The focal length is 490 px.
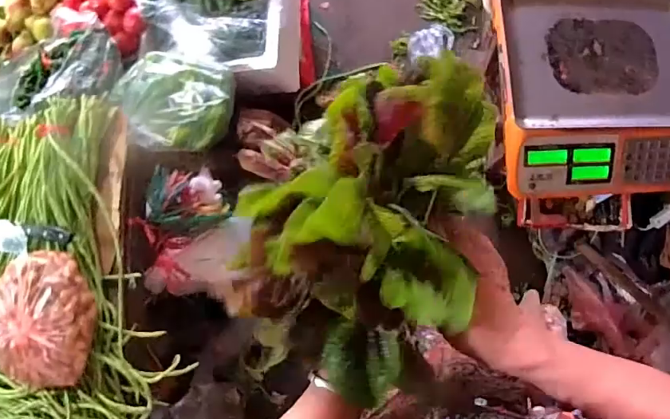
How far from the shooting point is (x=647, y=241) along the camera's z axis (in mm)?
947

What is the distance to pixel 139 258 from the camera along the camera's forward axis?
0.752 meters

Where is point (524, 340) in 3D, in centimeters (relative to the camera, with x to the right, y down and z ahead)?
(15.9, 11.0, 38.1)

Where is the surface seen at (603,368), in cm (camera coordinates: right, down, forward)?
(22.8, 13.6, 35.8)

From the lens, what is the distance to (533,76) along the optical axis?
2.221 feet

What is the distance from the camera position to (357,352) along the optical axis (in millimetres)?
385

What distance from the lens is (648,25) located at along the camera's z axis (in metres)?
0.632

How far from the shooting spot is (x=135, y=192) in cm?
75.9

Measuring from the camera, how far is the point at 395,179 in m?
0.400

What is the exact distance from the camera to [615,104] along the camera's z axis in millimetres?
662

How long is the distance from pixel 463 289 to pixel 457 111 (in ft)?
0.448

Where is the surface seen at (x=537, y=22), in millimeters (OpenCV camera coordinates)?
(310, -284, 665)

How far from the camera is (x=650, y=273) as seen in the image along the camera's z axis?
0.957 m
